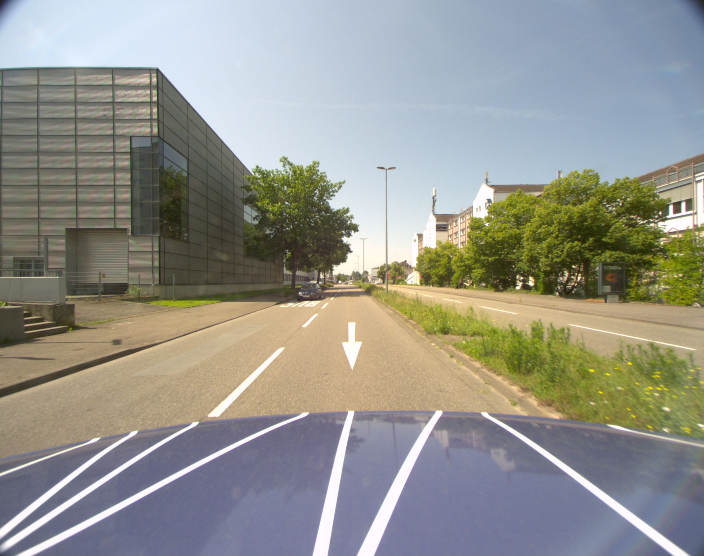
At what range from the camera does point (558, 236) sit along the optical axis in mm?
18224

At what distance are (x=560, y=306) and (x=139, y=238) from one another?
26.7 metres

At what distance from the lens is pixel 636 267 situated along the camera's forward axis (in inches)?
629

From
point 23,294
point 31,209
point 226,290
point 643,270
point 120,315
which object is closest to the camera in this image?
point 23,294

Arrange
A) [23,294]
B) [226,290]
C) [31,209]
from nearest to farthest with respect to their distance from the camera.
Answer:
[23,294], [31,209], [226,290]

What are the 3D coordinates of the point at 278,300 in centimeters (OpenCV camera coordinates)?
(-580, 181, 2031)

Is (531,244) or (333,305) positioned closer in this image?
(333,305)

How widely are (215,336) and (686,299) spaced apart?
21.1m

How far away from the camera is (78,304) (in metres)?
12.6

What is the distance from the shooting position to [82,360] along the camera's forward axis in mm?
5479

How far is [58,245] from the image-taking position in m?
17.2

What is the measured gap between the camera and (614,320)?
10820 millimetres

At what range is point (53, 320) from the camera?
7.68 m

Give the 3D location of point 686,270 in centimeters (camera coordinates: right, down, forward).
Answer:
(1604, -33, 1251)

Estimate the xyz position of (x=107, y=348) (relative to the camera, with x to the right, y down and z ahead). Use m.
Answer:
(-6.20, 1.80, 6.53)

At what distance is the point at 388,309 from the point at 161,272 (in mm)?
15440

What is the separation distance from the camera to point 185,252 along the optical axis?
65.6 feet

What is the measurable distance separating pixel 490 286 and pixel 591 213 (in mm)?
15454

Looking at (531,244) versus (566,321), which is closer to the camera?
(566,321)

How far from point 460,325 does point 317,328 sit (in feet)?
15.4

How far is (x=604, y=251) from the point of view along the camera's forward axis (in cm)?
1642

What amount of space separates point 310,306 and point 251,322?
5955 mm

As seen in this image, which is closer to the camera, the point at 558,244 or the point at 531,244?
the point at 558,244
